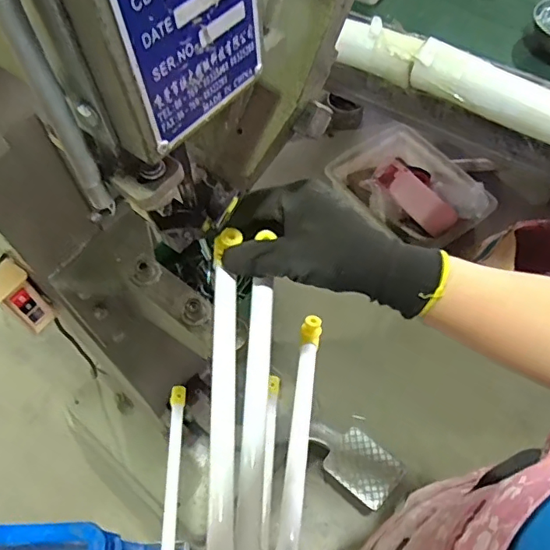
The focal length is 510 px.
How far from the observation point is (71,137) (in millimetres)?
230

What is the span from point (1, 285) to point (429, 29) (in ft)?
2.748

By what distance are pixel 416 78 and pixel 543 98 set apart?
0.199 meters

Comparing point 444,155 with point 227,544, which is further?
point 444,155

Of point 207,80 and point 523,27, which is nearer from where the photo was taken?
point 207,80

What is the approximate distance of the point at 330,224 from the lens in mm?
346

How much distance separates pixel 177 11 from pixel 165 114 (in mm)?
40

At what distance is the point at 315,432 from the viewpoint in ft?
3.925

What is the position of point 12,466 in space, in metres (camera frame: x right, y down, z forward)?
(-0.717, 0.521, 1.394)

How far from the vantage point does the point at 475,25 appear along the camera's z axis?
93.1 centimetres

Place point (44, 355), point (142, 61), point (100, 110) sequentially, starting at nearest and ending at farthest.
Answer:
1. point (142, 61)
2. point (100, 110)
3. point (44, 355)

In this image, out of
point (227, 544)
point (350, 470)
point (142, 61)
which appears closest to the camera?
point (142, 61)

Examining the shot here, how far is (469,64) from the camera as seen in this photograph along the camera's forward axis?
815 mm

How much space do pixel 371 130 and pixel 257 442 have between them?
1897 mm

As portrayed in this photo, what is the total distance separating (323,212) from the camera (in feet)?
1.139

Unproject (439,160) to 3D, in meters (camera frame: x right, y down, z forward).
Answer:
(0.577, -0.402, 1.790)

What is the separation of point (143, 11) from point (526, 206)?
1941mm

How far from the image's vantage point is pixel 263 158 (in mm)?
308

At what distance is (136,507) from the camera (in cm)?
125.5

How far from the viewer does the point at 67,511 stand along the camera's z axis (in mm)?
1360

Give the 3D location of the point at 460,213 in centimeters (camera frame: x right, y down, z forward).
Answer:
(57.7, -19.0, 158.7)

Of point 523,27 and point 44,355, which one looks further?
point 44,355
